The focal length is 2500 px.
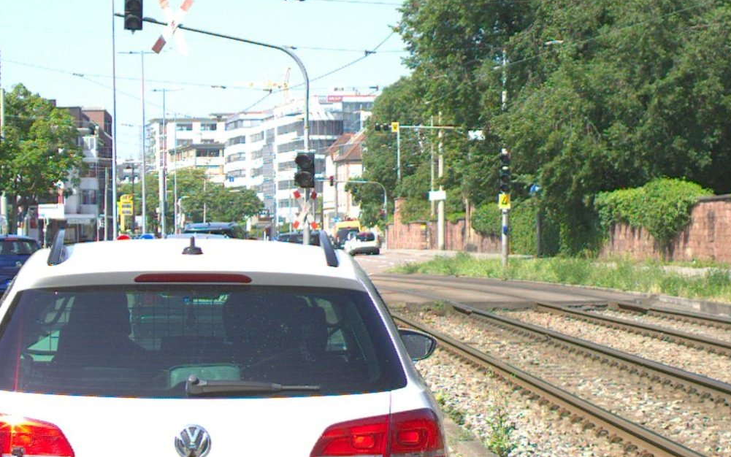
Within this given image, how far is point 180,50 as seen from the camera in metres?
52.6

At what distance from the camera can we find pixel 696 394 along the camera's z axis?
22949 millimetres

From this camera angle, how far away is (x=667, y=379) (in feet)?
81.4

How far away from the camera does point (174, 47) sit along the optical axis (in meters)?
52.2

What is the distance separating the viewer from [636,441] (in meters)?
17.8

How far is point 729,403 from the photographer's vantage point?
71.4 ft

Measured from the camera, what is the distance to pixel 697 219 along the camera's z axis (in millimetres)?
76530
